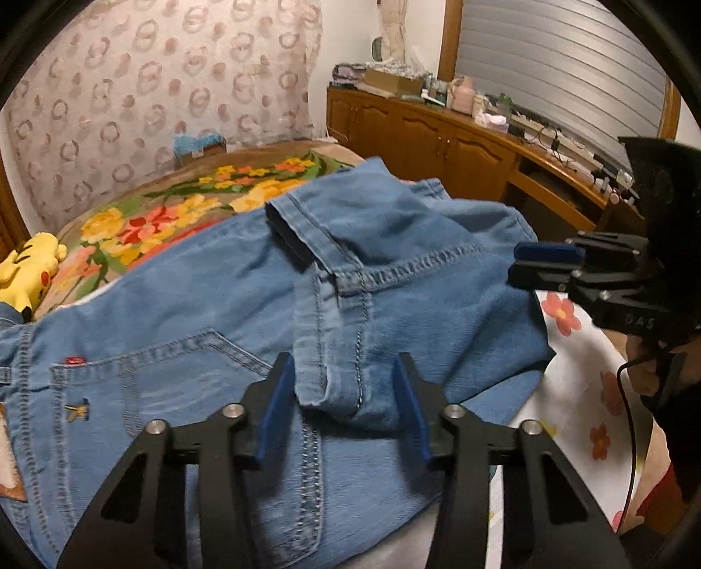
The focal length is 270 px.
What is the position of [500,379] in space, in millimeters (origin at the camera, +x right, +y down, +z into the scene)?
(93, 50, 134)

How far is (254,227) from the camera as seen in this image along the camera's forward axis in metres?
0.209

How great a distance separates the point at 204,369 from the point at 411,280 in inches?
5.25

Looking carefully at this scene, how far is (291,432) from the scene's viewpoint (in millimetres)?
110

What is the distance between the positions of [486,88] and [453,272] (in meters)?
1.659

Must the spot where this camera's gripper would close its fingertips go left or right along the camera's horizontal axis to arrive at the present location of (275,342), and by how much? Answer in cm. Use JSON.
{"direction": "left", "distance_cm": 3.8}

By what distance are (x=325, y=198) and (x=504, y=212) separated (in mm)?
203

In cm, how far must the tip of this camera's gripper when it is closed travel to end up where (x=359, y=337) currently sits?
1.6

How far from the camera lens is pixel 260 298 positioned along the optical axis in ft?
0.552

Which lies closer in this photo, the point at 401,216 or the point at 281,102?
the point at 401,216

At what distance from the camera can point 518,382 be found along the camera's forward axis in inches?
5.22

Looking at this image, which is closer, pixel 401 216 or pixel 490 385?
pixel 490 385

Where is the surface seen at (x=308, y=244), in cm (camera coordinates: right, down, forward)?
(-2.3, -3.3, 17.6)

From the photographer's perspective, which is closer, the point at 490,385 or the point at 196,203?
the point at 490,385

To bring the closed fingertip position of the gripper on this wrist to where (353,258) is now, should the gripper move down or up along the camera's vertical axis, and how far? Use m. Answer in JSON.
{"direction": "up", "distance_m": 0.058}

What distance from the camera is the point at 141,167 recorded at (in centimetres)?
122.0

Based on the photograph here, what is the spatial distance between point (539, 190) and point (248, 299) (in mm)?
1203

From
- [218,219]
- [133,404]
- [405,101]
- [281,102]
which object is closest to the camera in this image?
[133,404]

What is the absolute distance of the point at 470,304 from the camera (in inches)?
5.86

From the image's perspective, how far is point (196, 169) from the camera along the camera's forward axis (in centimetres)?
94.8

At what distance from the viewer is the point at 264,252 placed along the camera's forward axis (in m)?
0.195

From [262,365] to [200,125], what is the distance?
1.825m

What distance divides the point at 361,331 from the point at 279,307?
0.192ft

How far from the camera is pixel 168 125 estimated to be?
3.807 ft

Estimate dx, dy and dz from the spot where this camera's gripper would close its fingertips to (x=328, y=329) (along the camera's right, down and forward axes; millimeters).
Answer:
(-7, -16, 12)

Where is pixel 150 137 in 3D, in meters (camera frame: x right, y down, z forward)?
(-1.183, -0.969, 1.139)

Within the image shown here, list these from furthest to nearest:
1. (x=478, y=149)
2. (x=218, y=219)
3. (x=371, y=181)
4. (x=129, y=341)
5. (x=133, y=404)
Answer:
(x=478, y=149), (x=218, y=219), (x=371, y=181), (x=129, y=341), (x=133, y=404)
